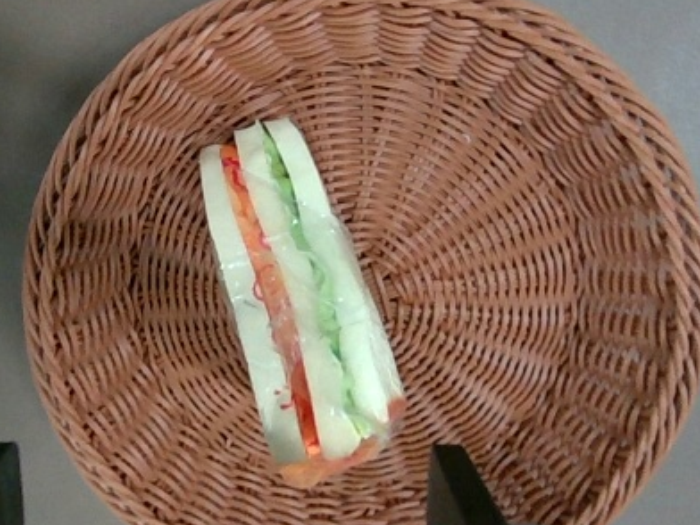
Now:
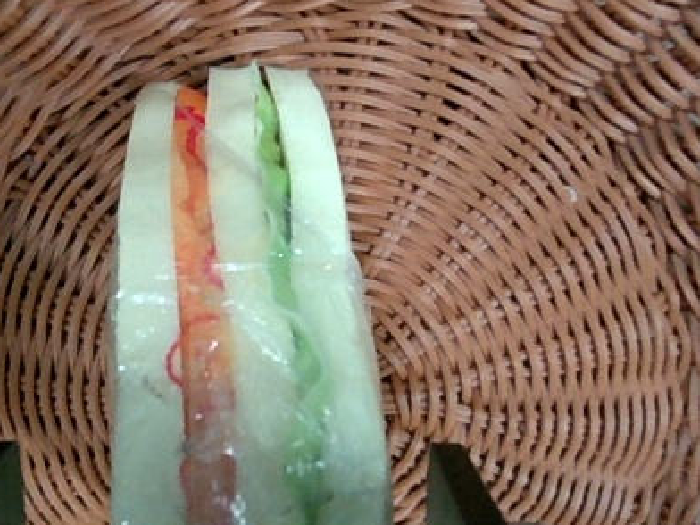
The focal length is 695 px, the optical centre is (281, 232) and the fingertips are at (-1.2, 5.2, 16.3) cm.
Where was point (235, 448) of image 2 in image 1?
[293, 318]
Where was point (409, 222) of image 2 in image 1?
[373, 183]
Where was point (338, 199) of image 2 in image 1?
[320, 188]
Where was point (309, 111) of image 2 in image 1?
[294, 142]
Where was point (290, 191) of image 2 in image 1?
[293, 190]
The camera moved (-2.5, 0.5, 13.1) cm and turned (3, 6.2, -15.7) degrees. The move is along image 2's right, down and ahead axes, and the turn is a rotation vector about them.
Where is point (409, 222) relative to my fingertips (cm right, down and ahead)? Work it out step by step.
Same point in image 1: (373, 183)
Lens distortion: small
Corrected for the turn = (373, 183) rotated by (-3, -6.2, 15.7) degrees = (303, 236)
Disparity in x = 303 − 409 = -106 px
Pixels from centre = 303 − 281 = 22 px
Depth = (focal length × move right − pixels from centre × move ahead) ÷ disparity = (695 × (-2.5) − 22 × 13.1) ÷ (-106) = (-1737.5 − 288.2) ÷ (-106) = -2025.7 ÷ (-106) = 19.1 cm
Right of the camera = (x − centre x) × depth ÷ focal length = (409 − 281) × 19.1 ÷ 695 = 3.5 cm
Down from the camera = (y − centre y) × depth ÷ focal length = (222 − 232) × 19.1 ÷ 695 = -0.3 cm
Offset = (right, down, depth) − fingertips = (3.5, -0.3, 19.1) − (-1.2, 5.2, 16.3) = (4.7, -5.5, 2.8) cm
Would the fingertips close on that exact spot? no
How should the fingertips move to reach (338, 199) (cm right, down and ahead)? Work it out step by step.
Same point in image 1: (320, 188)
Lens distortion: small
Corrected for the turn = (320, 188) rotated by (-3, -6.2, 15.7) degrees = (251, 226)
Disparity in x = 251 − 338 = -87 px
Pixels from centre = 251 − 281 = -30 px
Depth = (focal length × move right − pixels from centre × move ahead) ÷ disparity = (695 × (-2.5) − (-30) × 13.1) ÷ (-87) = (-1737.5 − (-393)) ÷ (-87) = -1344.5 ÷ (-87) = 15.5 cm
Right of the camera = (x − centre x) × depth ÷ focal length = (338 − 281) × 15.5 ÷ 695 = 1.3 cm
Down from the camera = (y − centre y) × depth ÷ focal length = (199 − 232) × 15.5 ÷ 695 = -0.7 cm
Offset = (right, down, depth) − fingertips = (1.3, -0.7, 15.5) − (-1.2, 5.2, 16.3) = (2.5, -5.9, -0.8) cm
Would the fingertips close on that exact spot? no
